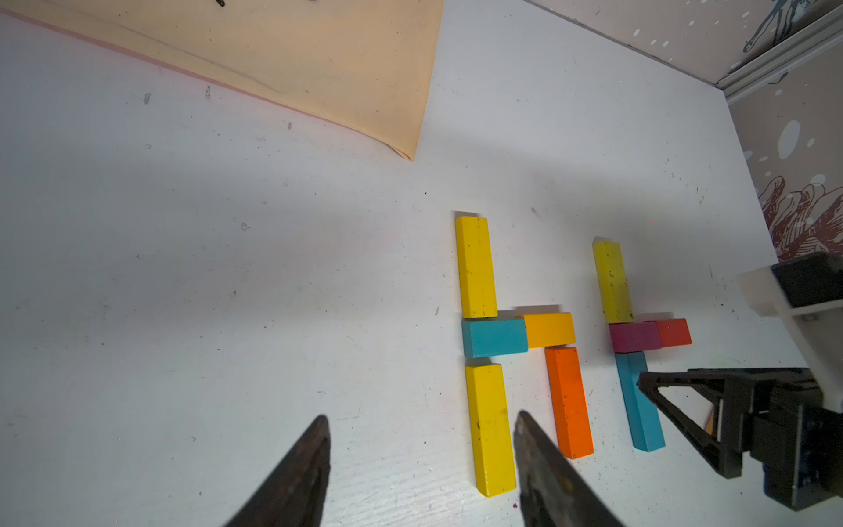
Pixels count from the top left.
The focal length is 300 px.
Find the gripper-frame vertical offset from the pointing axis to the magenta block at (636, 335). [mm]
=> It's 132 millimetres down.
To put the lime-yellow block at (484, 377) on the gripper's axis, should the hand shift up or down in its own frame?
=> You'd move down.
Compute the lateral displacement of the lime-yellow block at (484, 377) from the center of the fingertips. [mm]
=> Just about 55 millimetres right.
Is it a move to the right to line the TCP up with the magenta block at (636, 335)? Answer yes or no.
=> Yes
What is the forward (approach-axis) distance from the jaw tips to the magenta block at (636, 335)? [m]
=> About 0.195 metres along the axis.
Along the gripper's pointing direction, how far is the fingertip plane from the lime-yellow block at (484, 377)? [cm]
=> 12.0 centimetres in the pointing direction.
